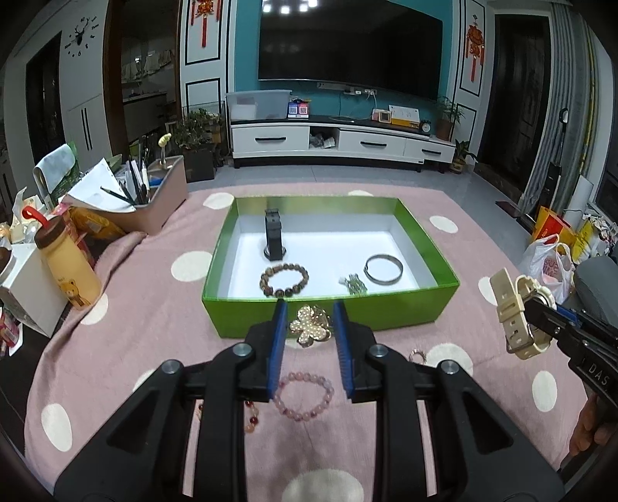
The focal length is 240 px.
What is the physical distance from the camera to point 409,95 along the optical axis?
70.58 inches

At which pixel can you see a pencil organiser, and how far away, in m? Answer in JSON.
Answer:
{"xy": [155, 201], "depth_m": 0.375}

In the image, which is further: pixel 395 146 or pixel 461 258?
pixel 395 146

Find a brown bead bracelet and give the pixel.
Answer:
[285, 278]

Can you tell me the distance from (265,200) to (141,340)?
0.276 meters

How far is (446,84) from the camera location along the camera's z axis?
170.1 cm

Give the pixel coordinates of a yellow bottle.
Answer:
(70, 263)

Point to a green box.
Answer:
[332,313]

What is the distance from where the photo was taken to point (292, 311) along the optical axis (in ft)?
0.717

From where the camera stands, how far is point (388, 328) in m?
0.270

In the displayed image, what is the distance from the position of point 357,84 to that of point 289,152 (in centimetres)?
88.0

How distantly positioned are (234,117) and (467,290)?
1.813 m

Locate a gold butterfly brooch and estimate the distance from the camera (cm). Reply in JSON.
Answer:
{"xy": [310, 323], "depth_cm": 11.5}

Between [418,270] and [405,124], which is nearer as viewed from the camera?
[418,270]

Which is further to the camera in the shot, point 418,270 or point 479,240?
point 479,240

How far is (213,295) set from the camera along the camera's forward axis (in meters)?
0.231

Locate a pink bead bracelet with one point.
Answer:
(303,394)

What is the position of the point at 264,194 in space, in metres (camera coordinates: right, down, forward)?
(-0.099, -0.113, 0.519)

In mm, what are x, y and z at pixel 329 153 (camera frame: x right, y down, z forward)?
(168, -739, 1830)

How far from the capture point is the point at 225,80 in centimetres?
157.0

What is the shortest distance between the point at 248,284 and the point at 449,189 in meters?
2.072

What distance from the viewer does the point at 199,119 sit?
5.138 feet

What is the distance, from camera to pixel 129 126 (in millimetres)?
2048
